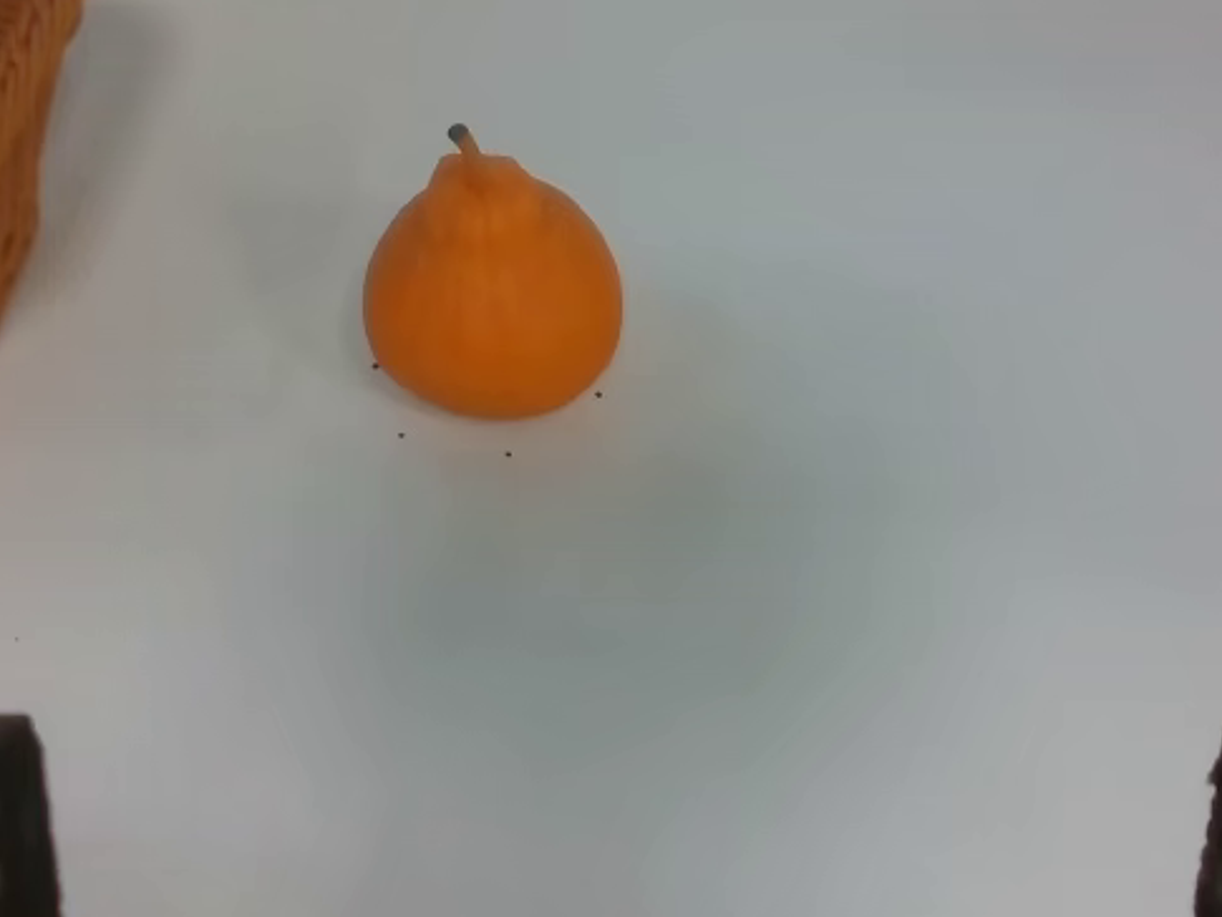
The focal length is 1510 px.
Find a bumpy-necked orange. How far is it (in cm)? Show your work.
Position in the image: (497, 298)
Edge pixels: (389, 229), (606, 367)
Size in pixels = √((606 - 389)² + (367 - 229)²) = 257 px
Actual size ≈ 8.3 cm
Depth = focal length × actual size / size in pixels = 1510 × 8.3 / 257 = 48.8 cm
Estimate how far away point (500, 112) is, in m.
0.622
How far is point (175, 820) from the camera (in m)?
0.410
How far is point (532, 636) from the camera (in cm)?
44.5
